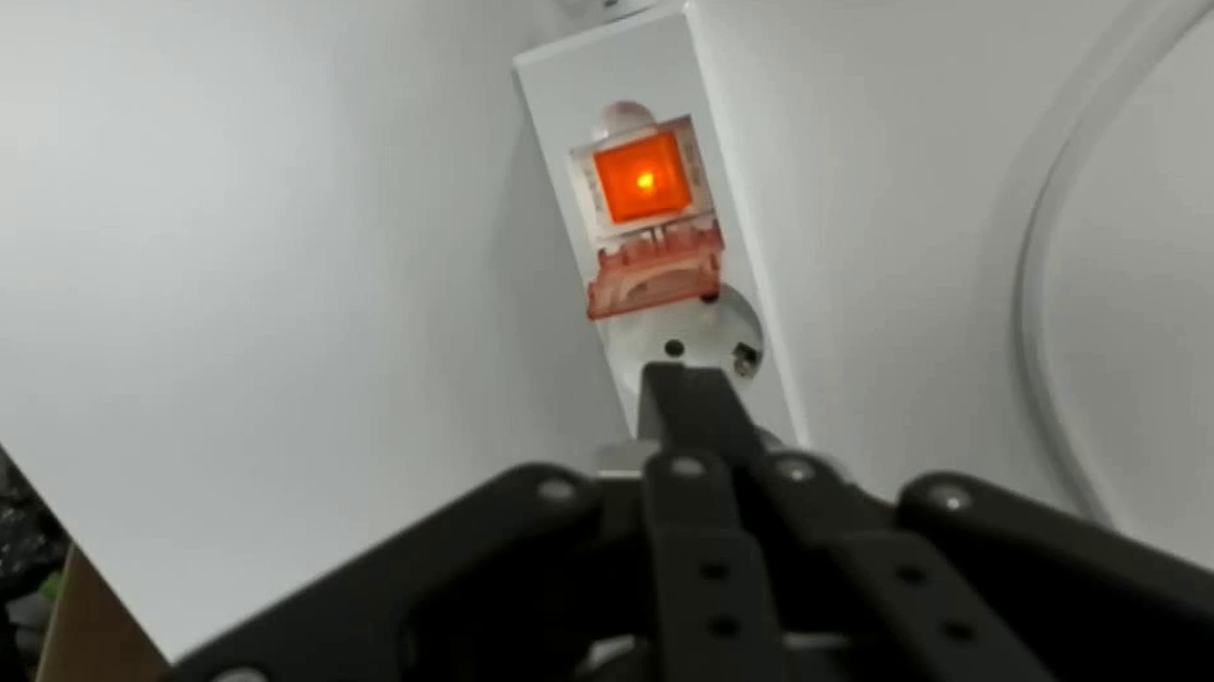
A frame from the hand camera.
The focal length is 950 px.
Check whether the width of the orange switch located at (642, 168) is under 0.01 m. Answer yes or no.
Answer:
No.
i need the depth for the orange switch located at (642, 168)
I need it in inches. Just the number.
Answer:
9.3
